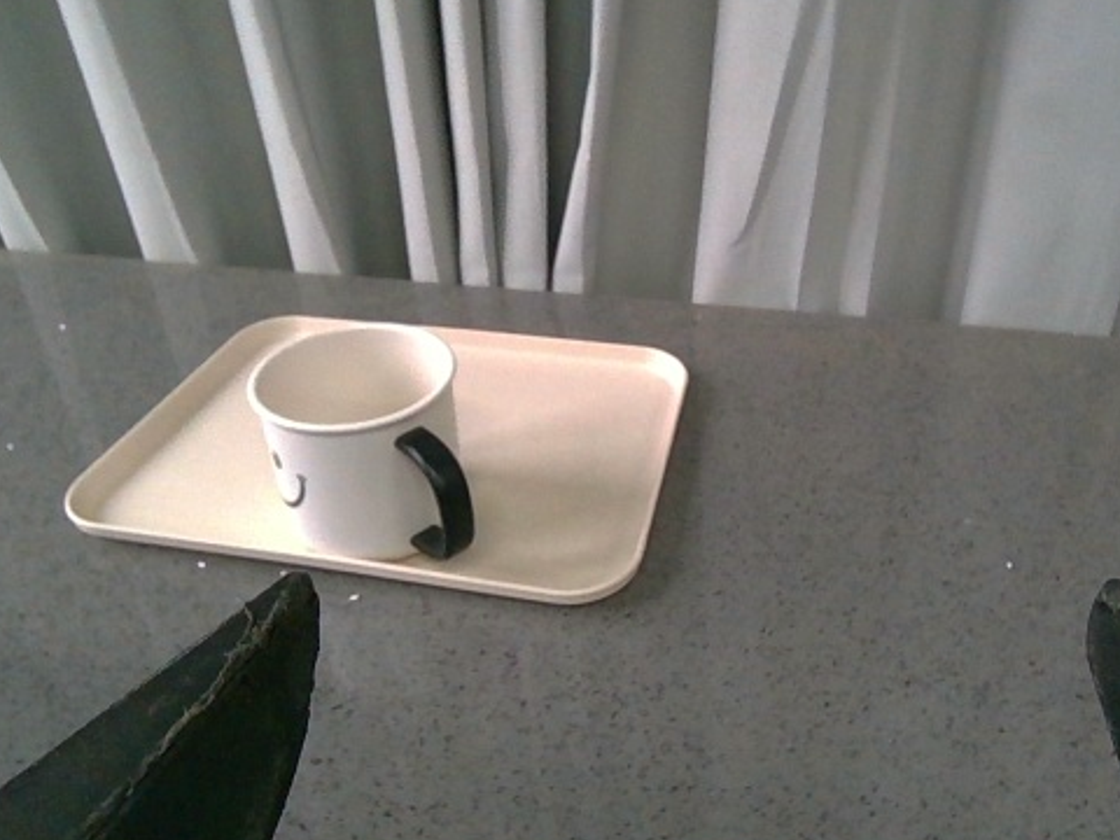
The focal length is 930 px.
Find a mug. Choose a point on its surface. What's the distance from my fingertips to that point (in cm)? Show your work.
Where the fingertips would meet: at (701, 604), depth ≈ 10.0 cm
Mug: at (344, 491), depth ≈ 42.0 cm
Ahead = object depth − fingertip depth = 42.0 − 10.0 = 32.0 cm
Right of the fingertips ≈ -13.7 cm
Down from the fingertips ≈ 2.1 cm
Total distance = √(ahead² + right² + down²) = √(32.0² + (-13.7)² + 2.1²) = 34.9 cm
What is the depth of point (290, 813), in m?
0.34
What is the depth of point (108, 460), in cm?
50.7
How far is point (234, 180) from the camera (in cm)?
74.1
